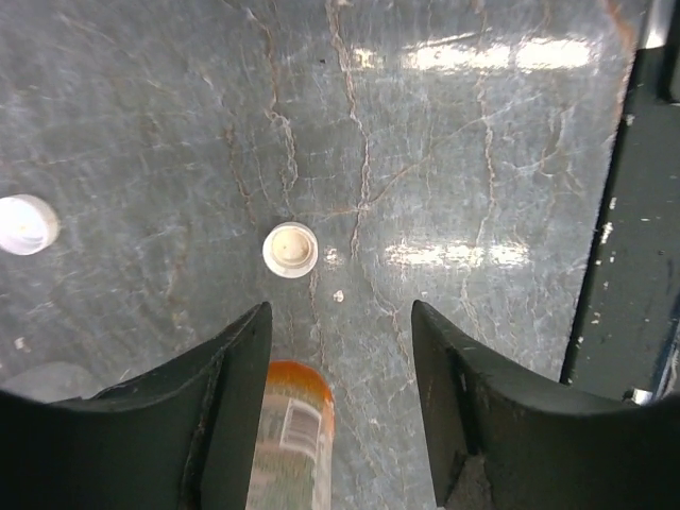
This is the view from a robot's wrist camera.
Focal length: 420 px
* **estimated depth of the grey marbled table seen at (478,138):** 225mm
* **closer to viewer the orange-labelled plastic bottle seen at (289,430) vs the spot at pixel (379,385):** the orange-labelled plastic bottle seen at (289,430)
* **depth to the orange bottle seen at (289,452):** 204mm
* **the orange bottle seen at (289,452) to the small white round plastic cap seen at (290,250) dist:** 107mm
* **depth reading for the spot at pixel (338,324):** 261mm
* **depth to the small white round plastic cap seen at (290,250):** 242mm
* **farther target (the spot at pixel (606,111), the spot at pixel (130,332)):** the spot at pixel (130,332)
* **the spot at pixel (546,198) depth (from camera):** 237mm
